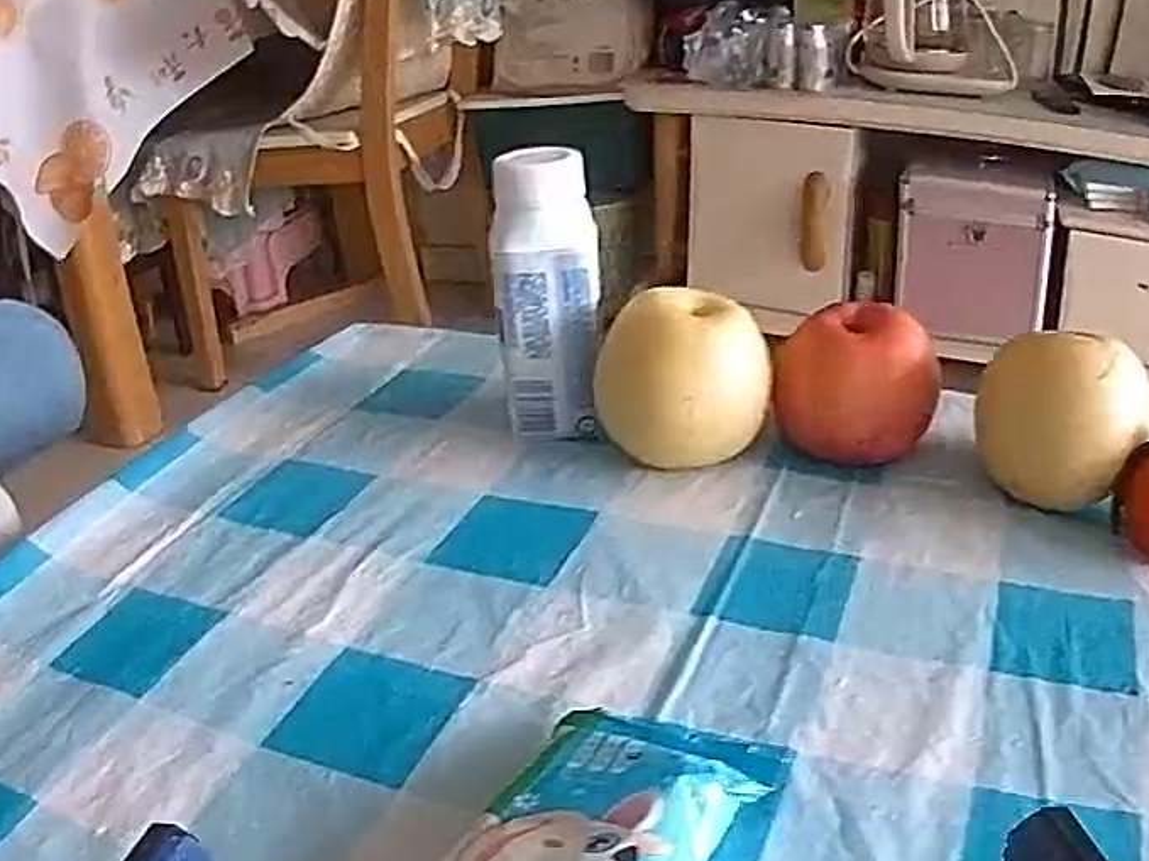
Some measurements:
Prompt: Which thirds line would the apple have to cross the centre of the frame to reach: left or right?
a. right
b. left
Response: b. left

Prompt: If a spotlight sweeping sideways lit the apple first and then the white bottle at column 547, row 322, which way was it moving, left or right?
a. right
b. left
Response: b. left

